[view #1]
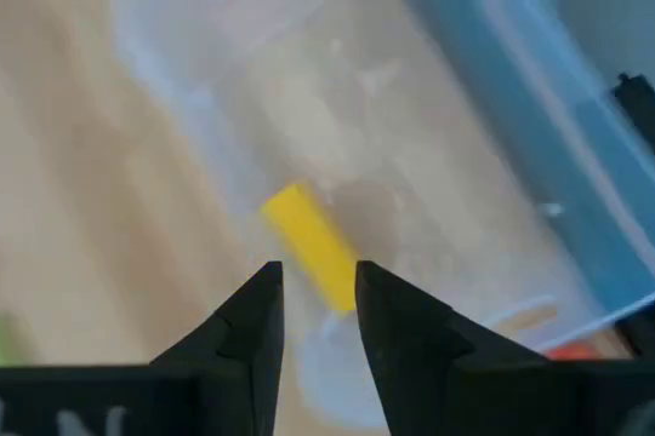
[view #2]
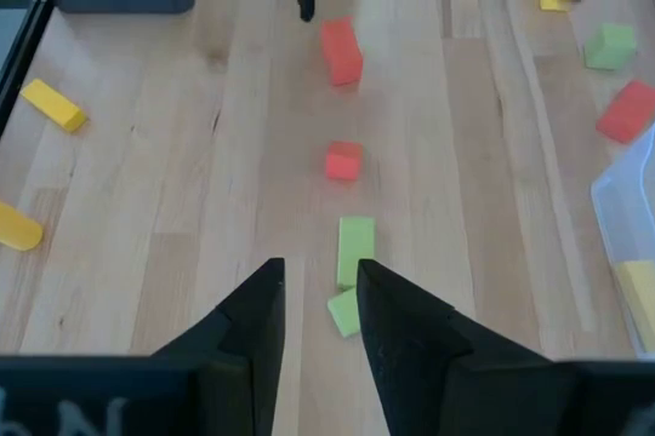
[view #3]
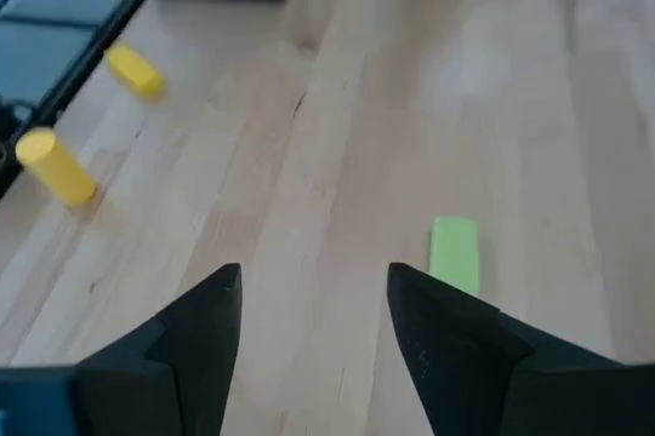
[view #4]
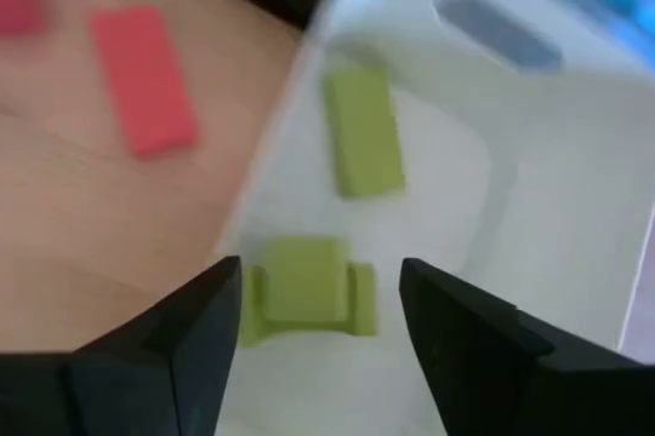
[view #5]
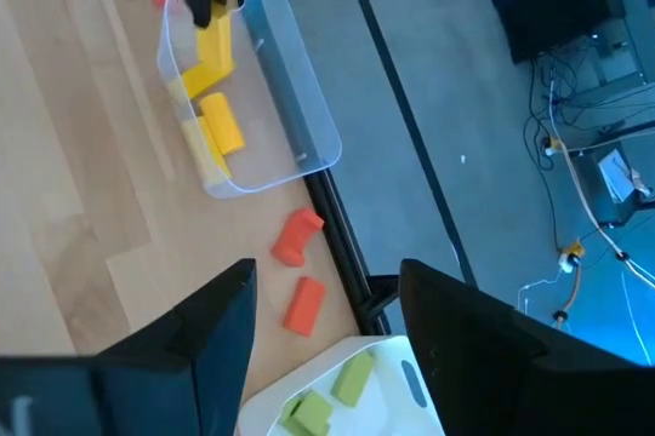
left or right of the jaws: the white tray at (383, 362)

right

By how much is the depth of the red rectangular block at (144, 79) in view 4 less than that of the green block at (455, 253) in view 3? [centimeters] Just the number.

10.3

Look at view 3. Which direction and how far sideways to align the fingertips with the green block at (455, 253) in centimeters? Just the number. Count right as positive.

+10.8

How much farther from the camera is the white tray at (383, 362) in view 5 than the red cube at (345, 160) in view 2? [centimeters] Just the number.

9.7

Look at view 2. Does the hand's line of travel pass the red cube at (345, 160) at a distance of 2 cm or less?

nope

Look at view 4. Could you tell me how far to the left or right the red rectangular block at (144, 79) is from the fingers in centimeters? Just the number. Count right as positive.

-7.3

